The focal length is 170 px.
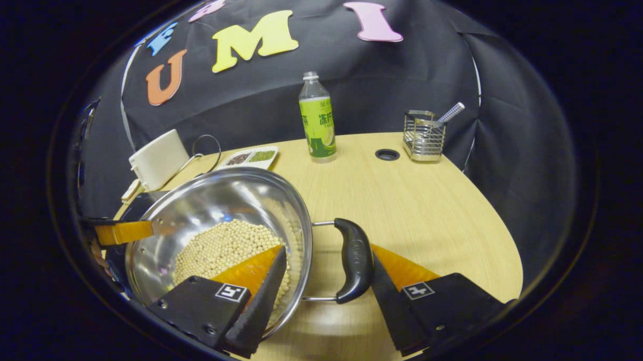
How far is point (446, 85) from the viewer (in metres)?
0.44

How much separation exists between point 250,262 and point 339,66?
2.046 feet

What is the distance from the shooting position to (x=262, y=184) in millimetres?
203

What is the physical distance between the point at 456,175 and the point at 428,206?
5.30 inches

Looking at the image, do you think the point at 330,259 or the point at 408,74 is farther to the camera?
the point at 408,74

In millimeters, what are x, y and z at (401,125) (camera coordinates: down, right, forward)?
(-245, 311, 577)

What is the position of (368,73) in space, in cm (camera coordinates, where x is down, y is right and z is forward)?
(-41.9, 16.0, 46.4)

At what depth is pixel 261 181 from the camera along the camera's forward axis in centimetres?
20.3

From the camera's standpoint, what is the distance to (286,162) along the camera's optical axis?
392 millimetres

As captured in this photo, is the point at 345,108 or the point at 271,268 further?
the point at 345,108

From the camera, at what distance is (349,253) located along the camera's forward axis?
0.11 m

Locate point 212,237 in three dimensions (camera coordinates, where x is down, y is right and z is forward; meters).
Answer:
(0.093, -0.158, 0.198)

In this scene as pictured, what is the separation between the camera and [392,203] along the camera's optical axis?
23.7 cm

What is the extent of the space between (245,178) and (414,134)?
32.4 cm

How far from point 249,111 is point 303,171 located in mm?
411

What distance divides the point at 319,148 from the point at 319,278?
0.894 ft

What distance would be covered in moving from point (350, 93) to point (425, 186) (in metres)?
0.45

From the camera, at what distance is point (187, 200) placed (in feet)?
0.68

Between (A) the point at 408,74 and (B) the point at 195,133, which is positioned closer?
(A) the point at 408,74

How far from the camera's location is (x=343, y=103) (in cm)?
53.8

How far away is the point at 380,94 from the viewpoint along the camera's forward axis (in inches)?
20.09

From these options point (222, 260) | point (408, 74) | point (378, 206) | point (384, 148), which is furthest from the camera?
point (408, 74)

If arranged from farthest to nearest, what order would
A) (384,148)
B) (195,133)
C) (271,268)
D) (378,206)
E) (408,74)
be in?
(195,133) > (408,74) > (384,148) > (378,206) > (271,268)
